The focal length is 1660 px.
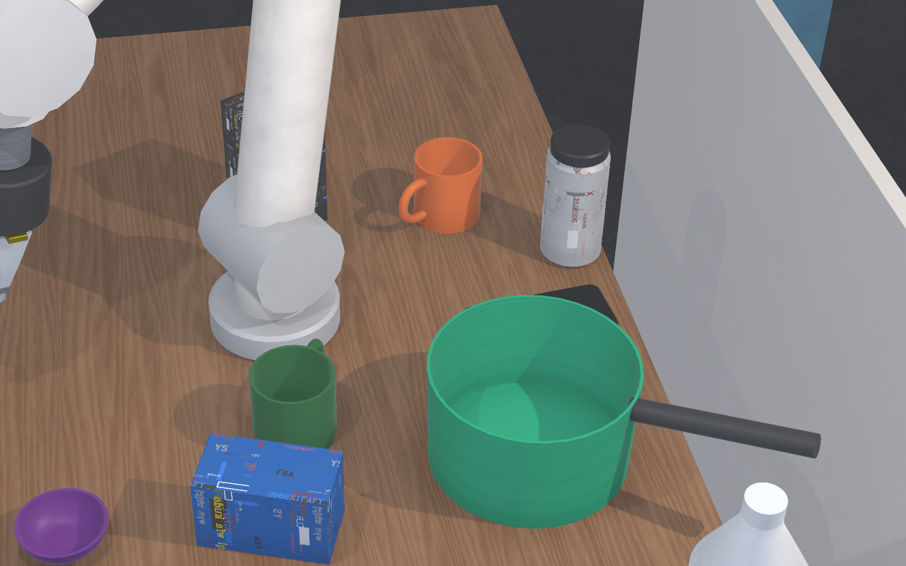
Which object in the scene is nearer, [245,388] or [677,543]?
[677,543]

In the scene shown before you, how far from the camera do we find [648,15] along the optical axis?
2292mm

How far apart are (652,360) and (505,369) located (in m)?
0.83

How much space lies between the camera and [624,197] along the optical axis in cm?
250.6

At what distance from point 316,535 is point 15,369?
1.326ft

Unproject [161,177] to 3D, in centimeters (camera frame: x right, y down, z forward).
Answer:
(-33.8, -12.3, 192.8)

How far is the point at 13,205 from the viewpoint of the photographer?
4.549 ft

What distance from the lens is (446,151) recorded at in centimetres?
187.7

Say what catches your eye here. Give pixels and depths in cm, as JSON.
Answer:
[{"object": "mug", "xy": [294, 383], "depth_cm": 163.0}, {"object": "jar", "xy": [575, 195], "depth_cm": 175.1}]

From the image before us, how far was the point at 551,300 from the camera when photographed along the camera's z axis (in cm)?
160.5

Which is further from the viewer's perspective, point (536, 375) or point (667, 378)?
point (667, 378)

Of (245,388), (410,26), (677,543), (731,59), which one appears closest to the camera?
(677,543)

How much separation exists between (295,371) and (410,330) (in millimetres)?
165

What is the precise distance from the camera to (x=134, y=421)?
162.4 cm

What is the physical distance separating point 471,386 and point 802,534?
0.51m

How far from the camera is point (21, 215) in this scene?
4.585 ft

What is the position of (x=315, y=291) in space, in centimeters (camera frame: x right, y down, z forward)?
(-13.8, 0.9, 167.0)

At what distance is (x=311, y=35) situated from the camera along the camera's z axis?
4.935ft
